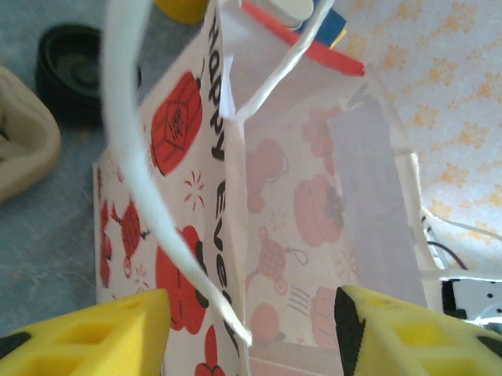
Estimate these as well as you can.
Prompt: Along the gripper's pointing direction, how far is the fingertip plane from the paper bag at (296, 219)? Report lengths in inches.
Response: roughly 6 inches

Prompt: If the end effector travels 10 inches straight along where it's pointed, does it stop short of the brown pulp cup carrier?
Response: no

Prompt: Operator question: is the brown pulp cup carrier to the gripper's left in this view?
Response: yes

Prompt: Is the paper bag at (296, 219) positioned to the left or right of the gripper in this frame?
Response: right

